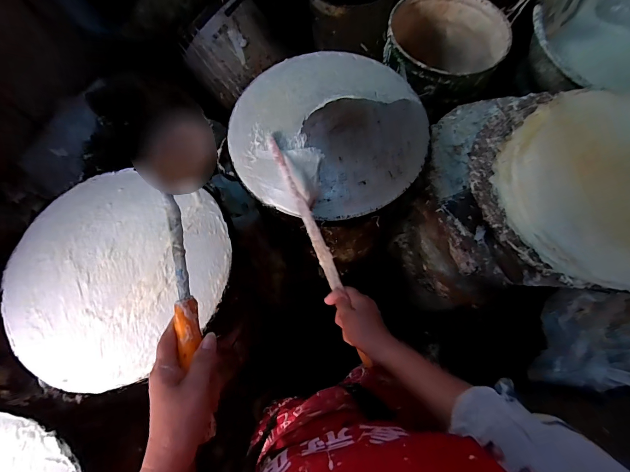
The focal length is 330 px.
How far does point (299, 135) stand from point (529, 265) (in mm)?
485

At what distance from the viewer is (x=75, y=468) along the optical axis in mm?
457

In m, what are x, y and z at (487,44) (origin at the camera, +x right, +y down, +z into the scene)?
(0.449, -0.498, 0.863)

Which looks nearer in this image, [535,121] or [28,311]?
[28,311]

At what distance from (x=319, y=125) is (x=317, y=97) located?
0.070 meters

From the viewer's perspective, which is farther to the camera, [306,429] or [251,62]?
[251,62]

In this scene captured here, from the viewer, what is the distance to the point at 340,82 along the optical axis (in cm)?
65.8

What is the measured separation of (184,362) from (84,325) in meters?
0.278

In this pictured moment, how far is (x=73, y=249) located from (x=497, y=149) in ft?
2.631

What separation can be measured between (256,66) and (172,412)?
866 mm

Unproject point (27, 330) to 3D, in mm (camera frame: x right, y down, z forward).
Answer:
(-452, 149, 522)

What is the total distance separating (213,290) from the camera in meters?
0.534

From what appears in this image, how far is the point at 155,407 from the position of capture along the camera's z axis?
31.0cm

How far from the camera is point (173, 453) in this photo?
28.9cm

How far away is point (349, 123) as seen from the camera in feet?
2.036

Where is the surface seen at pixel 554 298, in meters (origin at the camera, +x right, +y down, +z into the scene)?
(0.468, 0.123, 0.650)

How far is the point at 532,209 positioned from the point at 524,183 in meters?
0.049

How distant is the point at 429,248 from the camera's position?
85.9cm

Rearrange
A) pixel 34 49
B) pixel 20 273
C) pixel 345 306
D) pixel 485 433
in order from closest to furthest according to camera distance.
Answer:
pixel 485 433 < pixel 345 306 < pixel 20 273 < pixel 34 49

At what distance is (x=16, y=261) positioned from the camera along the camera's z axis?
56.9 cm

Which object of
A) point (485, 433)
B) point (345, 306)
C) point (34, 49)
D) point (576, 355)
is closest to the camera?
point (485, 433)

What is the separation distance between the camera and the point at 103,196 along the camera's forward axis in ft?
1.972
